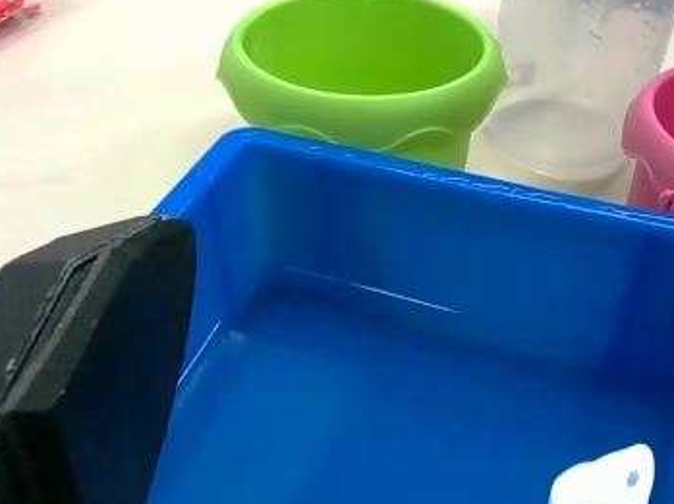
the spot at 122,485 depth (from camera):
0.071 metres.
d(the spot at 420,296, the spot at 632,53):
0.176 metres.
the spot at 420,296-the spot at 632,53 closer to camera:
The spot at 420,296.
